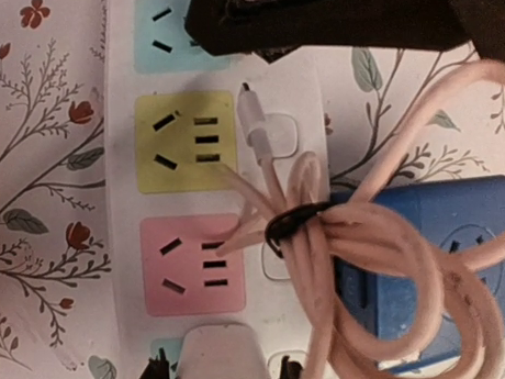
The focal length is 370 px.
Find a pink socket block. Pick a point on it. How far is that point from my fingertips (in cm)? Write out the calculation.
Where the fingertips would meet: pixel (225, 377), depth ≈ 9.4 cm
Pink socket block: pixel (189, 280), depth ≈ 12.1 cm
Forward = object depth - fingertip depth = 12.1 - 9.4 = 2.7 cm
Right of the fingertips ≈ -1.2 cm
Down from the fingertips ≈ -2.1 cm
Total distance = sqrt(forward^2 + right^2 + down^2) = sqrt(2.7^2 + (-1.2)^2 + (-2.1)^2) = 3.6 cm
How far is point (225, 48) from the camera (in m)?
0.112
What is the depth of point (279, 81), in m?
0.124
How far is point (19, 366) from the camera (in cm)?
14.5
